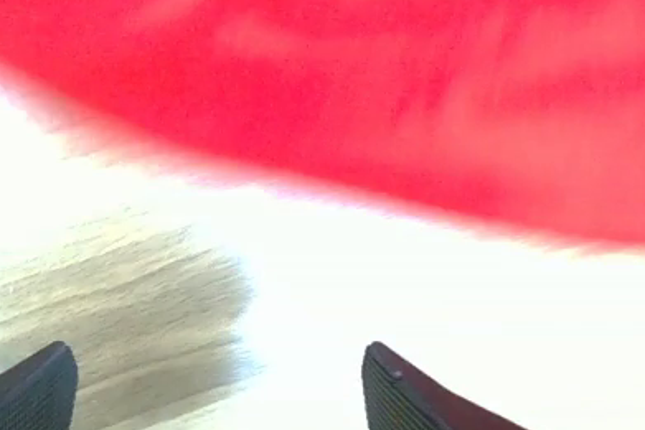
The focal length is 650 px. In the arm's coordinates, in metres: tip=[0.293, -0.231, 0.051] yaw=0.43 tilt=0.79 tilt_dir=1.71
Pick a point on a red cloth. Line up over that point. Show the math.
Red cloth: at (525, 50)
Where the gripper would land: (186, 317)
Error right in the picture: about 0.107 m
Error up in the picture: about 0.078 m
Picture right, in the arm's axes = (cos(yaw), sin(yaw)) = (cos(0.43), sin(0.43)) = (0.909, 0.417)
Picture up, in the arm's axes = (-sin(yaw), cos(yaw)) = (-0.417, 0.909)
Move = error right * picture right + error up * picture up = 0.107 * (0.909, 0.417) + 0.078 * (-0.417, 0.909) = (0.065, 0.116) m
Goal = tip + move = (0.293, -0.231) + (0.065, 0.116) = (0.358, -0.115) m
Length of the move = sqrt(0.065^2 + 0.116^2) = 0.133 m
Lined up before the move (within 0.02 m)? 0.133 >= 0.02, so no
